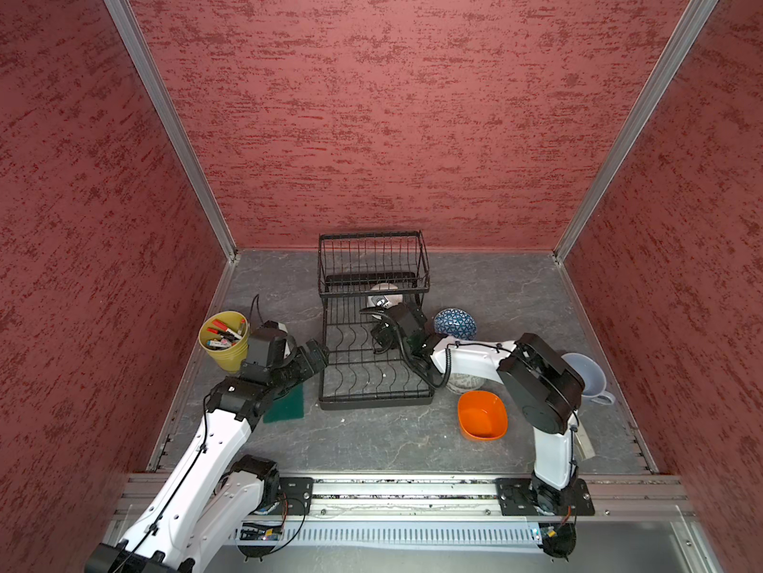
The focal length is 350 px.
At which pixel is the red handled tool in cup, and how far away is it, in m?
(225, 333), 0.890 m
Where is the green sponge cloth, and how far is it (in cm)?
(289, 406), 87.8 cm
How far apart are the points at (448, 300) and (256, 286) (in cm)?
63.0
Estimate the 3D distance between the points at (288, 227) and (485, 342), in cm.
82.2
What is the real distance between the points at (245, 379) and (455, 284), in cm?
75.3
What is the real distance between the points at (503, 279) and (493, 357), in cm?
67.0
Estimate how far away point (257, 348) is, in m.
0.590
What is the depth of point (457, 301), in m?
1.107
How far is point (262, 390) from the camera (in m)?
0.560
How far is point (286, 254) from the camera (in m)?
1.230
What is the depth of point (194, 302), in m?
1.043
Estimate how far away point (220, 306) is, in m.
1.107
